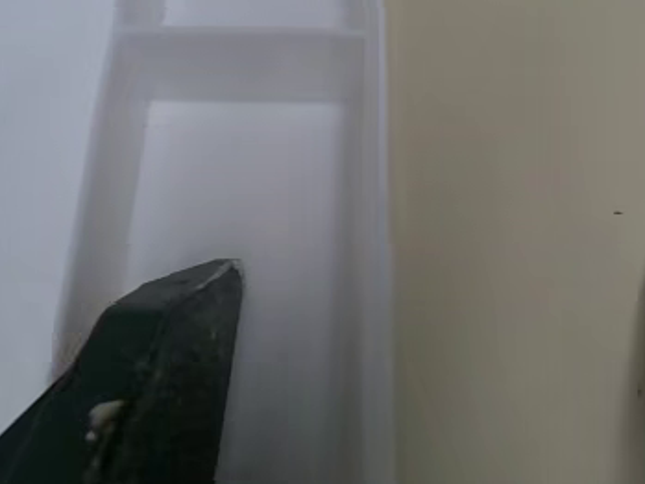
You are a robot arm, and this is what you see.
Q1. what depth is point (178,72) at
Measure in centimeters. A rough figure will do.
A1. 12 cm

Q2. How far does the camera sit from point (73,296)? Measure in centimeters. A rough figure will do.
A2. 10 cm

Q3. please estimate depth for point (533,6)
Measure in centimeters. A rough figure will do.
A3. 12 cm

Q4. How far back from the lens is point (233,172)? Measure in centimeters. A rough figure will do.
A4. 11 cm

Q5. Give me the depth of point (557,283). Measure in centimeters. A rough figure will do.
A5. 10 cm

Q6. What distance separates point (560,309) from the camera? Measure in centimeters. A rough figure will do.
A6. 10 cm

